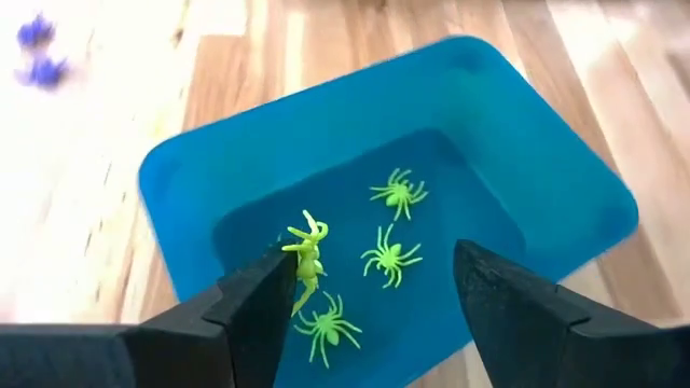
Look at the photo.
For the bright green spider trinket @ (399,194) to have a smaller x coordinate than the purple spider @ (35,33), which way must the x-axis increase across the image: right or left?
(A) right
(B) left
B
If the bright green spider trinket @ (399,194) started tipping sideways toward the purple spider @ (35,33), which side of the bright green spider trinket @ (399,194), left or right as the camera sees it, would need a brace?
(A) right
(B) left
B
